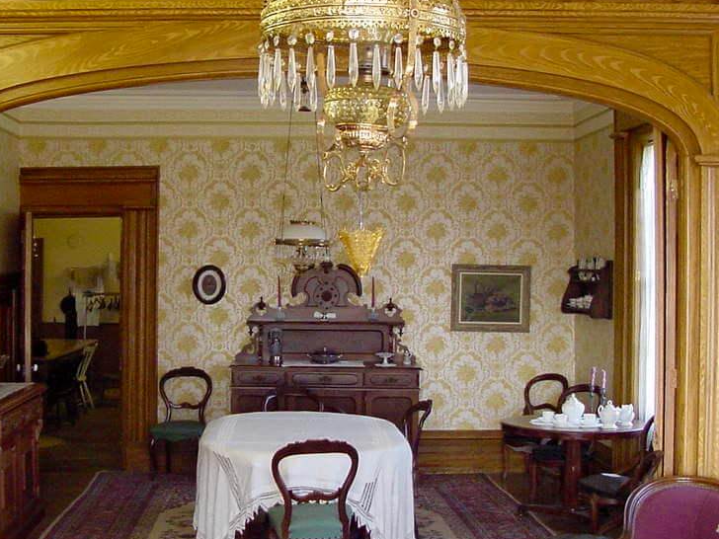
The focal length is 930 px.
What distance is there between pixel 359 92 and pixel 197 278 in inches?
255

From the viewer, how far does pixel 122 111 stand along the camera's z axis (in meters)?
9.26

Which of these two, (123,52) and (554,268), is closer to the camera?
(123,52)

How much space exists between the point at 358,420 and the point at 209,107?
390cm

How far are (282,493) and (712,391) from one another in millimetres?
2448

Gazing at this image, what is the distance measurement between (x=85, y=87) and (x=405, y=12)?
9.90 feet

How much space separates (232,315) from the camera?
30.6 ft

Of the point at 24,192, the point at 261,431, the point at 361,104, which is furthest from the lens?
the point at 24,192

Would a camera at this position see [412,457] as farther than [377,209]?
No

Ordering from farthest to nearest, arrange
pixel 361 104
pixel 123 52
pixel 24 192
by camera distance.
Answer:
1. pixel 24 192
2. pixel 123 52
3. pixel 361 104

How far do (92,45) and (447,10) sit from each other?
2.96 meters

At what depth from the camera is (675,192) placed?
5360 mm

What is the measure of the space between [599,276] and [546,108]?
1916mm

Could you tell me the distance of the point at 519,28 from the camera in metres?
5.15

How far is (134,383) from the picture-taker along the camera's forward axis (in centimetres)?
920

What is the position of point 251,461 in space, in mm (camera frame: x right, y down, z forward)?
(-674, 1197, 5758)

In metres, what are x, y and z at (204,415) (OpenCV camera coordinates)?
(-1.55, 1.46, 9.24)

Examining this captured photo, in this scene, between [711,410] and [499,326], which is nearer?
[711,410]

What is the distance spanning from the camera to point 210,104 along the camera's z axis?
365 inches

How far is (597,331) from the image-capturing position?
8.88 metres

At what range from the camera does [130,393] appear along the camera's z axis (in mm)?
9205

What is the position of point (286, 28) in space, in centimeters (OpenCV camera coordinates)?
(-21, -69, 267)

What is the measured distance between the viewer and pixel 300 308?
9.17 m
